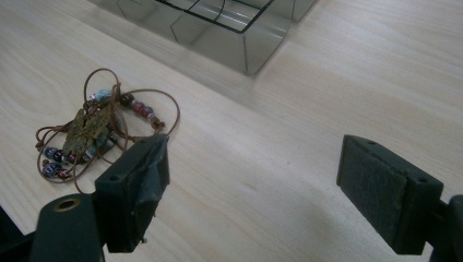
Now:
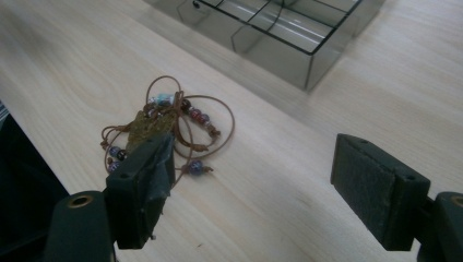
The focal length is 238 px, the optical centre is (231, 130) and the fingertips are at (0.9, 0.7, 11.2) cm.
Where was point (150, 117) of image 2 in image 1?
[89, 114]
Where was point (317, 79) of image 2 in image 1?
[260, 63]
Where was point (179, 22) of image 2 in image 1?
[125, 19]
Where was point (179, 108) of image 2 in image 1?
[114, 100]
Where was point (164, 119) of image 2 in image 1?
[101, 113]
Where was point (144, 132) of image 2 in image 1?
[82, 129]
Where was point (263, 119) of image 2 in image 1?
[209, 107]
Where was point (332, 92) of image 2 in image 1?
[277, 75]
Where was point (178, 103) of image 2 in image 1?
[113, 95]
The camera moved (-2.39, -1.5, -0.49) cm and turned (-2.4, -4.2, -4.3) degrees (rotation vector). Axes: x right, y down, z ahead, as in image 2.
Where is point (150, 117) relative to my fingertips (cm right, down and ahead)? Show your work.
In image 1: (89, 114)
Lens distortion: small
Corrected for the turn = (89, 114) rotated by (2.4, 4.2, 4.3) degrees = (113, 95)
Shift in x = 113 - 150 = -37 px
Pixels from centre = 113 - 231 = -118 px
Depth = (focal length * move right - pixels from centre * move ahead) / shift = (238 * (-2.39) - (-118) * (-0.49)) / (-37) = (-568.82 - 57.82) / (-37) = -626.64 / (-37) = 16.9 cm
Right of the camera = (x - centre x) * depth / focal length = (150 - 231) * 16.9 / 238 = -5.8 cm
Down from the camera = (y - centre y) * depth / focal length = (117 - 130) * 16.9 / 238 = -0.9 cm
Offset = (right, down, depth) - fingertips = (-5.8, -0.9, 16.9) - (0.9, 0.7, 11.2) = (-6.7, -1.6, 5.7) cm
Between the fingers? no
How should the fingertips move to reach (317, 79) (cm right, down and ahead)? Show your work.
In image 1: (260, 63)
Lens distortion: small
Corrected for the turn = (260, 63) rotated by (2.4, 4.2, 4.3) degrees = (284, 54)
Shift in x = 284 - 317 = -33 px
Pixels from centre = 284 - 231 = 53 px
Depth = (focal length * move right - pixels from centre * move ahead) / shift = (238 * (-2.39) - 53 * (-0.49)) / (-33) = (-568.82 - (-25.97)) / (-33) = -542.85 / (-33) = 16.4 cm
Right of the camera = (x - centre x) * depth / focal length = (317 - 231) * 16.4 / 238 = 5.9 cm
Down from the camera = (y - centre y) * depth / focal length = (79 - 130) * 16.4 / 238 = -3.5 cm
Offset = (right, down, depth) - fingertips = (5.9, -3.5, 16.4) - (0.9, 0.7, 11.2) = (5.0, -4.2, 5.2) cm
Between the fingers? no
